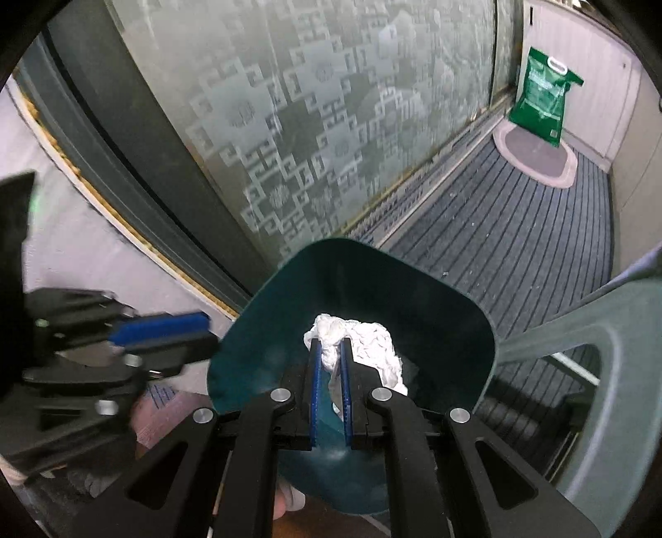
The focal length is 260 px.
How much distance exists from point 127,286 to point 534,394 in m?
0.661

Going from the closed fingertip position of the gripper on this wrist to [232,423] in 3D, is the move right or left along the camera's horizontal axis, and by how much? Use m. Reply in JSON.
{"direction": "left", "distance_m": 0.033}

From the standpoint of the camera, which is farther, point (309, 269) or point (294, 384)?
point (309, 269)

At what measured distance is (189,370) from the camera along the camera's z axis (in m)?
0.283

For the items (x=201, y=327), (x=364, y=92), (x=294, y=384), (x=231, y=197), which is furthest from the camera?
(x=364, y=92)

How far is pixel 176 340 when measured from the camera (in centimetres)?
10.3

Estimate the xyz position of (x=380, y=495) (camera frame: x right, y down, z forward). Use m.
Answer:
(0.046, 0.197, 0.166)

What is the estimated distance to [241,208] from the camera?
0.858 feet

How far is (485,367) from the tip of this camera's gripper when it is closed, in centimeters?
15.3

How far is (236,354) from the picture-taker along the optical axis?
0.246 meters

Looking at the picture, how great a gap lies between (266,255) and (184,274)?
0.128 meters

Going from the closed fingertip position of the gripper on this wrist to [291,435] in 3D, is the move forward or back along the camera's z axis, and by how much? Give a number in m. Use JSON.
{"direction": "back", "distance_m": 0.064}

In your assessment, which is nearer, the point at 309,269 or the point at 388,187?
the point at 309,269

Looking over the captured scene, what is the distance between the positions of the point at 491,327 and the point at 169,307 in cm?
29.9

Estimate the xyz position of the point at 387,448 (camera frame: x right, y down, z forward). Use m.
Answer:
(0.017, 0.050, 0.061)

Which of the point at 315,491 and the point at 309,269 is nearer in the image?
the point at 315,491

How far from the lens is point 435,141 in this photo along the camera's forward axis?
48.8 cm

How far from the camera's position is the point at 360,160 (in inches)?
13.97

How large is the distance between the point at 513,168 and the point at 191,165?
2.957ft

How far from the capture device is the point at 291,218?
32.9cm

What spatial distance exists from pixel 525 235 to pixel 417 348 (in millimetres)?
463

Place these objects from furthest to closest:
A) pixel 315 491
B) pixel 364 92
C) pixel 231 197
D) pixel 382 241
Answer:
pixel 382 241, pixel 364 92, pixel 231 197, pixel 315 491

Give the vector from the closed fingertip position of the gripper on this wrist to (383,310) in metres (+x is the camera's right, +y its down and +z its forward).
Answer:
(0.069, 0.004, 0.203)

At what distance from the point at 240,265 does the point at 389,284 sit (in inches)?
7.06

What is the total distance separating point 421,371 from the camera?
1.336ft

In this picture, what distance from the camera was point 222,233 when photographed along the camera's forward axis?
0.254 meters

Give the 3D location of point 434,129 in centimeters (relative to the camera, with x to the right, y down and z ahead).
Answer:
(22.7, -32.7, 45.2)
